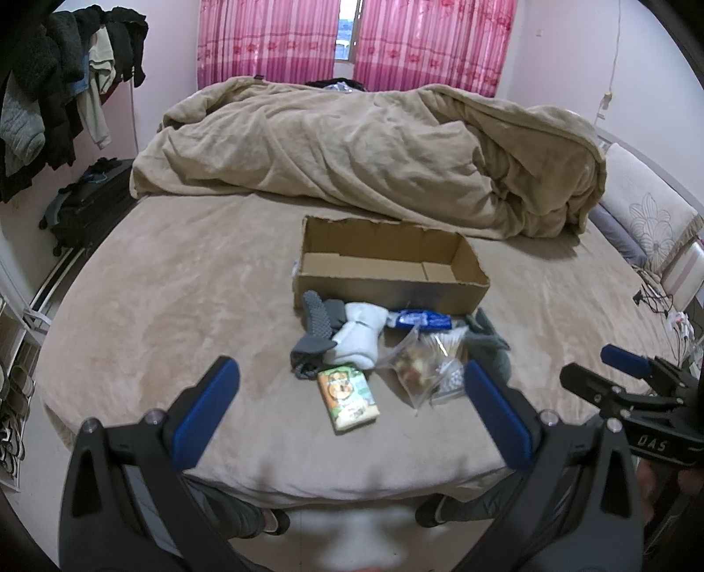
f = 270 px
Find the distance between the rolled white socks near (359, 337) and the camera. Answer: The depth is 283 millimetres.
Distance of point (393, 343) from the lens? Answer: Depth: 321 millimetres.
At what distance from the camera does the dotted grey sock near (315, 317) appear? Answer: Maybe 294 millimetres.
Please report the distance between the lens and point (378, 200). Answer: I'd estimate 500 millimetres.
please estimate depth for the bed near (176, 286) Answer: It's roughly 332 millimetres from the lens.
Which is further off, point (183, 222) or the cardboard box near (480, 275)? Answer: Farther: point (183, 222)
